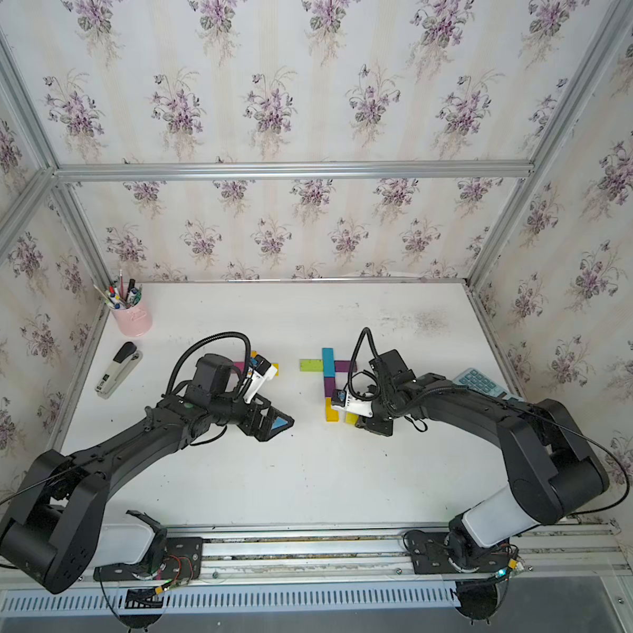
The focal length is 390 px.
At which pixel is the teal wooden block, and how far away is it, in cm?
(327, 354), 105.7 cm
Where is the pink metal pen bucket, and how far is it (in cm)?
(136, 320), 104.7 cm
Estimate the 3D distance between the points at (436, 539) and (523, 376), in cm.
53.7
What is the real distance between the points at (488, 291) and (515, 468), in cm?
87.6
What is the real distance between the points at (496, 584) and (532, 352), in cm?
58.5
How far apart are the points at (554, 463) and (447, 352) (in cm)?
64.0
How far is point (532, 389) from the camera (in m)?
1.027
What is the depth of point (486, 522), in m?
0.606
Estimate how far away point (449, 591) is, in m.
0.719
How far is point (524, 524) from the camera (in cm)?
52.7
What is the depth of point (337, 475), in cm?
86.0
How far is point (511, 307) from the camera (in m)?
1.110
